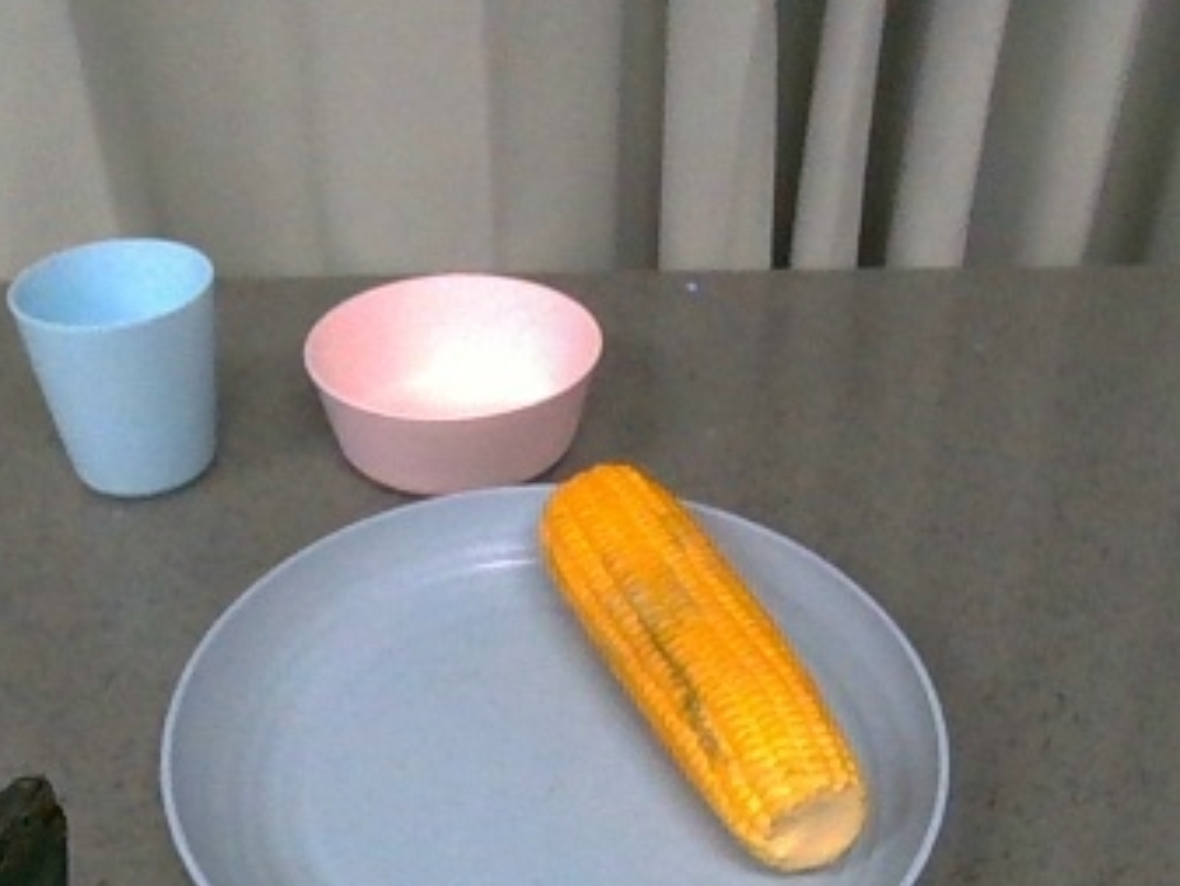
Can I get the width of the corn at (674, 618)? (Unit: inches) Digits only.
1.8
